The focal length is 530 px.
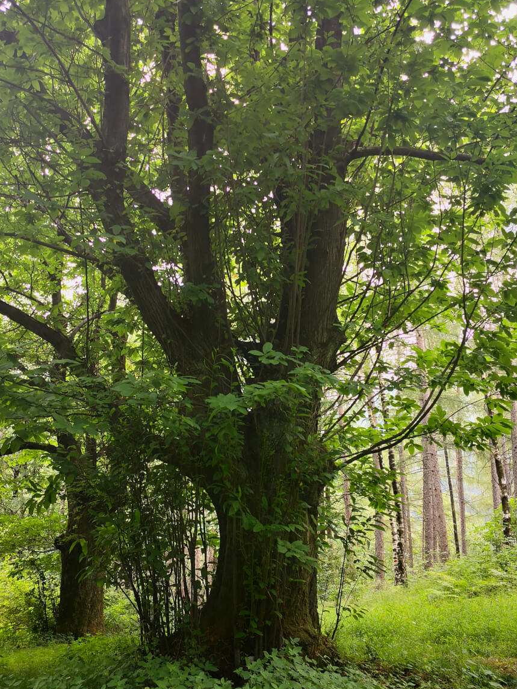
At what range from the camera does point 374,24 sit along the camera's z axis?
4.76 m

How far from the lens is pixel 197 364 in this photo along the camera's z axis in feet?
16.1

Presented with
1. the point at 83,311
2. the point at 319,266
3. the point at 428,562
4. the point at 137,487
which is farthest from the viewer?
the point at 428,562

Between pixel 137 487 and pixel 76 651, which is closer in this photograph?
pixel 137 487

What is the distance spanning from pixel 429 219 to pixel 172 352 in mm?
2751

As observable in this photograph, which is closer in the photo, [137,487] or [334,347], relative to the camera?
[137,487]

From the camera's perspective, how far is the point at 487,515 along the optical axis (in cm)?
2677

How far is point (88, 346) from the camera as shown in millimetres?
5526

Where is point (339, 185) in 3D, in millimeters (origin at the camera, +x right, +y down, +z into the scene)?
(640, -1246, 4306)

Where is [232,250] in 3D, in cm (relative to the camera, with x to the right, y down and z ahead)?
(-24, -85, 492)

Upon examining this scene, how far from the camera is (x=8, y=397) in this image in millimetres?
3508

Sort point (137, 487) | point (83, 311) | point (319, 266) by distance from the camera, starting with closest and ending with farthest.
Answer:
1. point (137, 487)
2. point (319, 266)
3. point (83, 311)

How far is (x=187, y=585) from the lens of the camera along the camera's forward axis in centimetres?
477

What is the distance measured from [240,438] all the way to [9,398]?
5.59 feet

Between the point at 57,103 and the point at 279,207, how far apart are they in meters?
2.42

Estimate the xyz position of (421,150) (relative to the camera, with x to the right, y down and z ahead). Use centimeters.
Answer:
(155, -184, 523)

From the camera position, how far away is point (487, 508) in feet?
108

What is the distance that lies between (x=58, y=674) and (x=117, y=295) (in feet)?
18.4

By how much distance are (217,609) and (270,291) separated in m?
2.89

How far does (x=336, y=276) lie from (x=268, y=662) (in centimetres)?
355

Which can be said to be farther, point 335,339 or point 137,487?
point 335,339

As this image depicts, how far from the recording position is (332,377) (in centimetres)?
396

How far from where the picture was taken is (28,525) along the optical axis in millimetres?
8732
